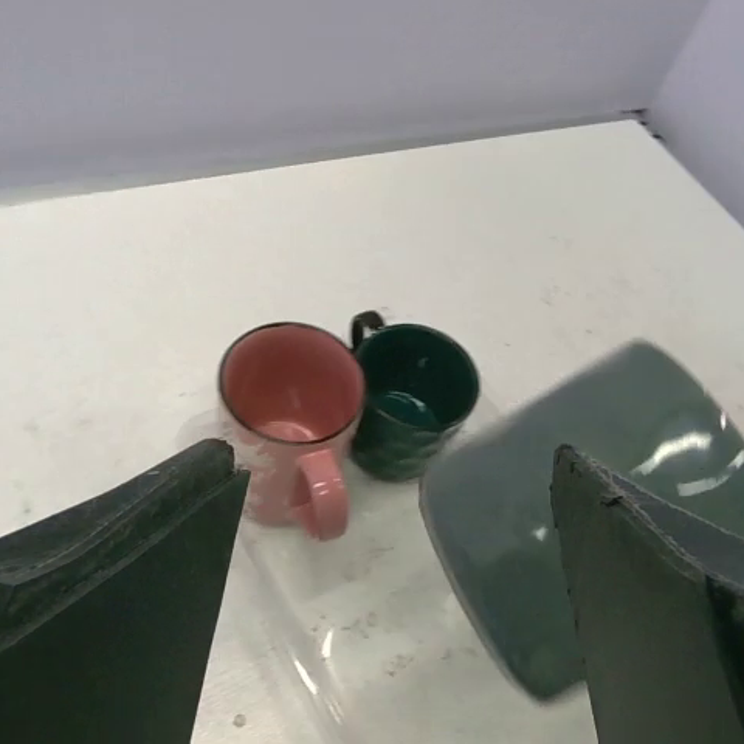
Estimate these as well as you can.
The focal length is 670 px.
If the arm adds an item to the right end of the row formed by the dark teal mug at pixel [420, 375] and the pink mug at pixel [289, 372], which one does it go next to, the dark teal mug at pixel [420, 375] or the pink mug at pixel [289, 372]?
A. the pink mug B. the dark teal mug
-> B.
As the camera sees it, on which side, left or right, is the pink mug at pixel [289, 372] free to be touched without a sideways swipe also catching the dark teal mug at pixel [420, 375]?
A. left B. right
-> A.
